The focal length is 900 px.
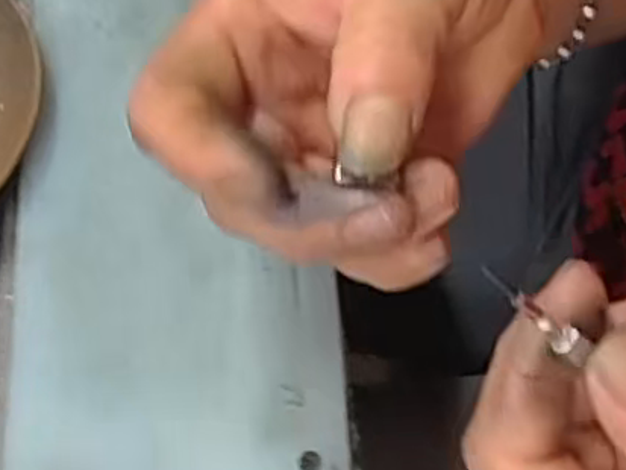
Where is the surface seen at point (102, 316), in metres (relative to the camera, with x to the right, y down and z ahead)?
(-0.061, 0.023, 0.251)

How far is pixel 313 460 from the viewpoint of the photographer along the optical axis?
9.73 inches

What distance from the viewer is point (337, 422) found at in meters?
0.25

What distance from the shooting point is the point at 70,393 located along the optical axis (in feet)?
0.79

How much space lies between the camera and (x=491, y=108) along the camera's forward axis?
255mm

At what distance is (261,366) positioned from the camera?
10.01 inches

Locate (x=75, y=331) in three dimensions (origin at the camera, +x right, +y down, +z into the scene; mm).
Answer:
(-68, 27, 247)

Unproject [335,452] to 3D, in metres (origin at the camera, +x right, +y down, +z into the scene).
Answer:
(0.005, 0.059, 0.249)

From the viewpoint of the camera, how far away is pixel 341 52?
195mm

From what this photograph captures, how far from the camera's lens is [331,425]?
0.826 ft

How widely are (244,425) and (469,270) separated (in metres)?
0.20

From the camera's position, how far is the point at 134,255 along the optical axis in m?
0.26

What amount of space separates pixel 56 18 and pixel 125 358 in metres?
0.12

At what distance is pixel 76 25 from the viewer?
0.29 meters
